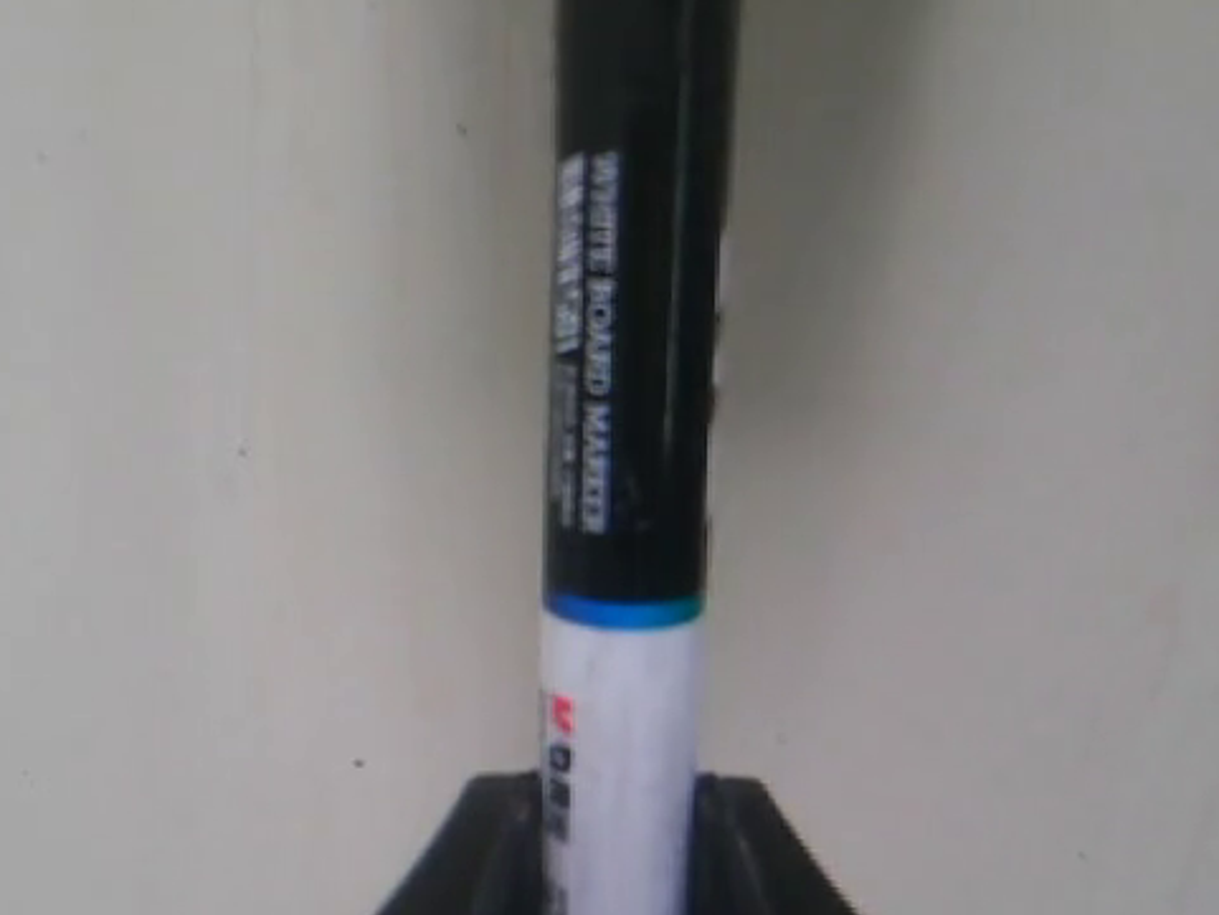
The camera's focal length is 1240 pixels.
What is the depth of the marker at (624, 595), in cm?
10.1
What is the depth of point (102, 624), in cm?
18.4
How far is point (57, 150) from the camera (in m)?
0.153
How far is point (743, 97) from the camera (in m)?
0.144
